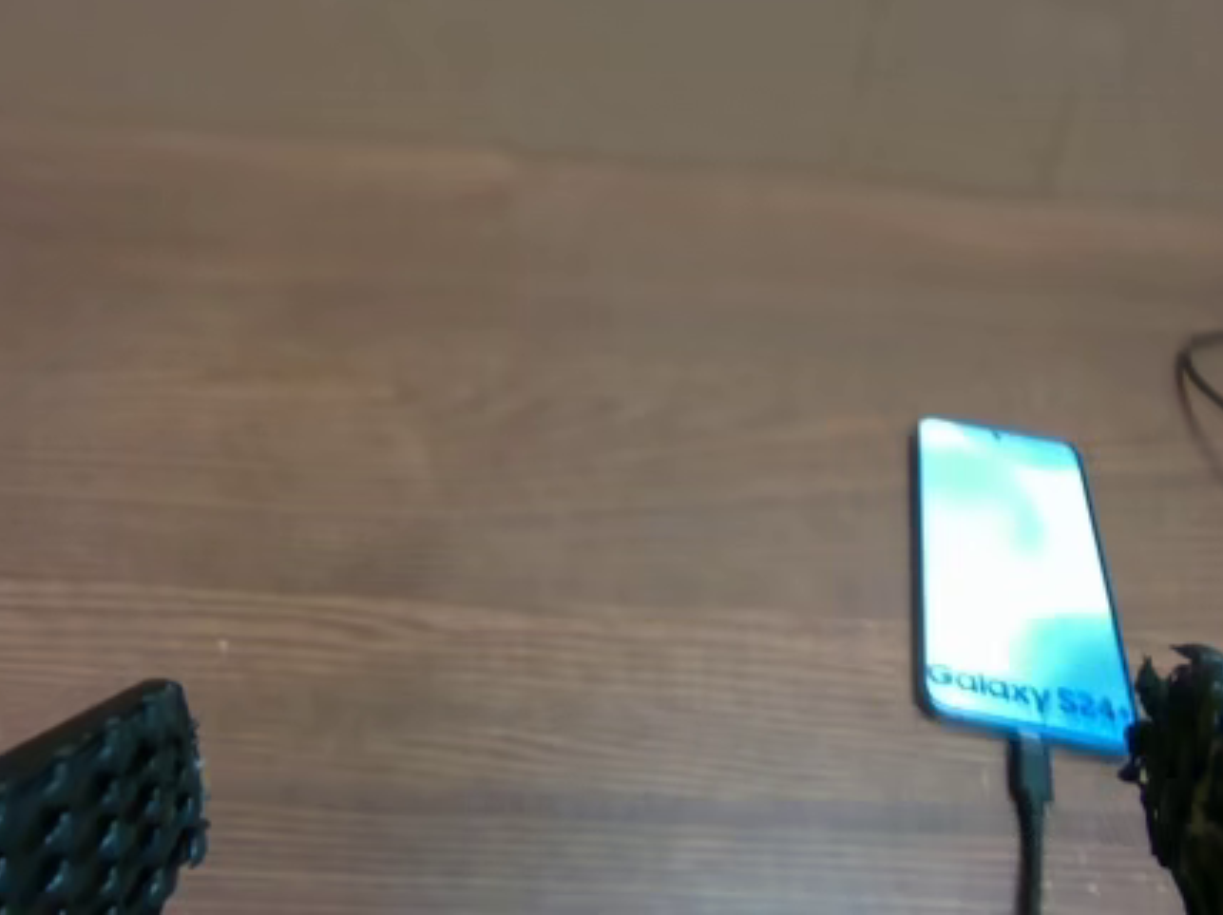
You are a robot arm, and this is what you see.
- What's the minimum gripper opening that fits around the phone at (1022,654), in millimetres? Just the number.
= 79
